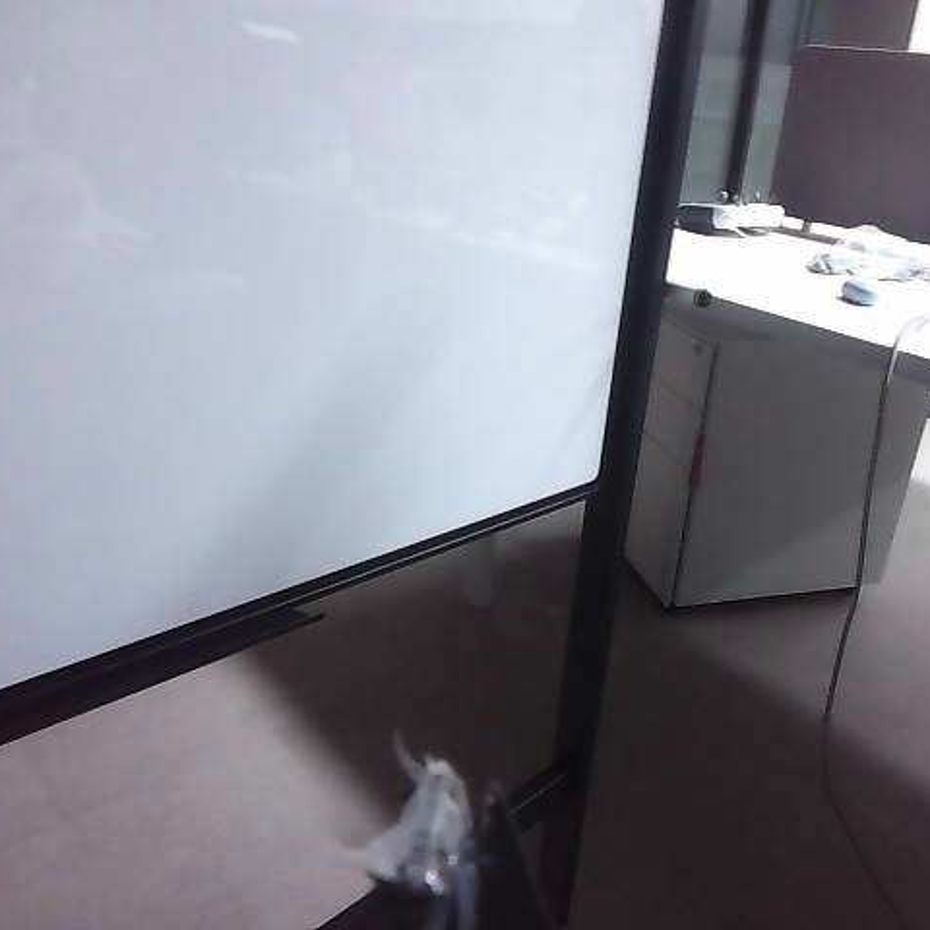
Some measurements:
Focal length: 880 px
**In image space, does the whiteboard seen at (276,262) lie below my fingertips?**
no

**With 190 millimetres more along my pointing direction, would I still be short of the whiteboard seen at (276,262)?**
yes

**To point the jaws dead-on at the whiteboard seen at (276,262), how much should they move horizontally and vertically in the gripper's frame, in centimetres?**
left by 14.8 centimetres and down by 5.8 centimetres

